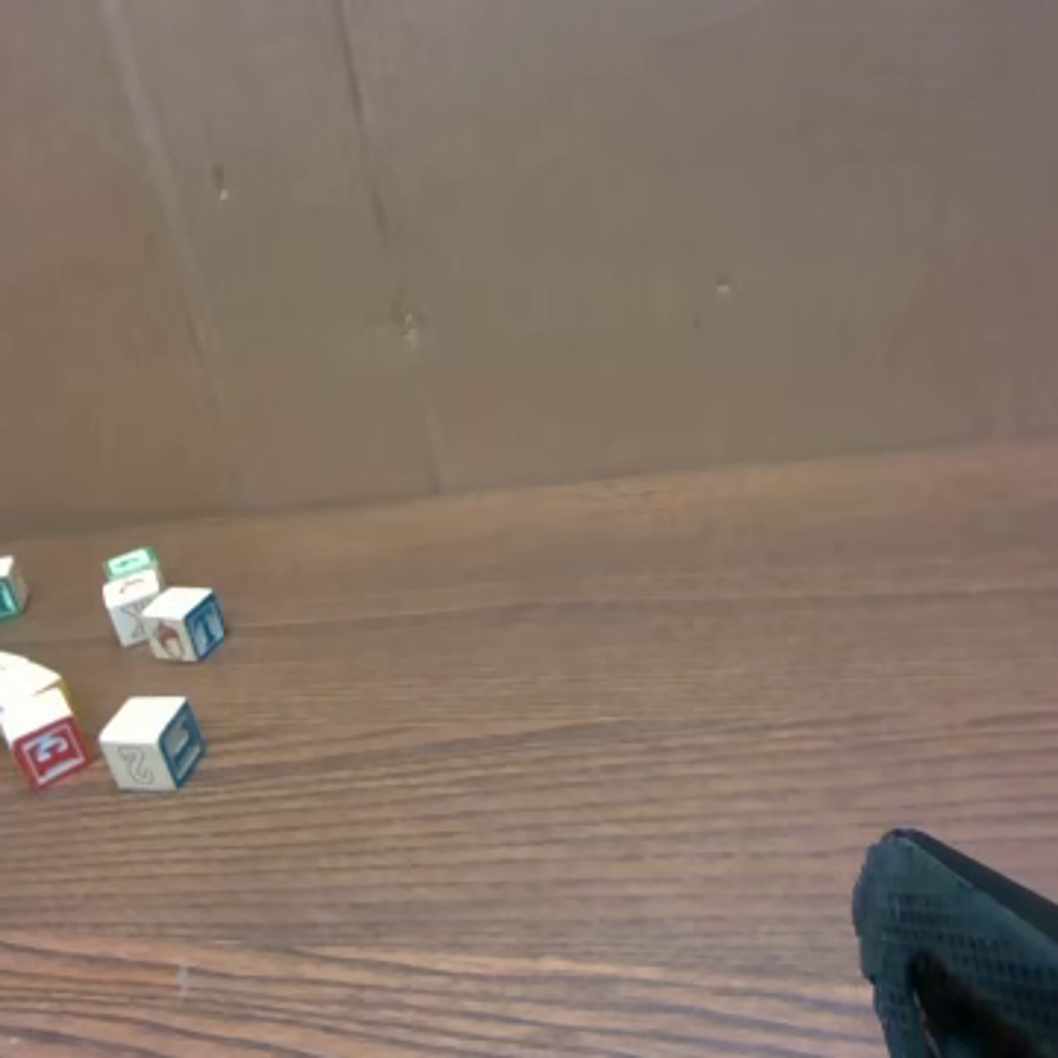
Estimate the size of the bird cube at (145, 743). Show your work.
Actual size: about 4.5 cm
Endpoints: (101, 743), (204, 743)
Size in pixels = 204 - 101 = 103 px
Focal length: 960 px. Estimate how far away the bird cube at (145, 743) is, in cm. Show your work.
Depth = focal length * actual size / size in pixels = 960 * 4.5 / 103 = 41.9 cm
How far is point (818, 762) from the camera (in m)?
0.355
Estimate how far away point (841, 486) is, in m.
0.550
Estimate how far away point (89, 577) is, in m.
0.658
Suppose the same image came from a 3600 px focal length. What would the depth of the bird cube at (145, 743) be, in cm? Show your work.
Depth = focal length * actual size / size in pixels = 3600 * 4.5 / 103 = 157.3 cm
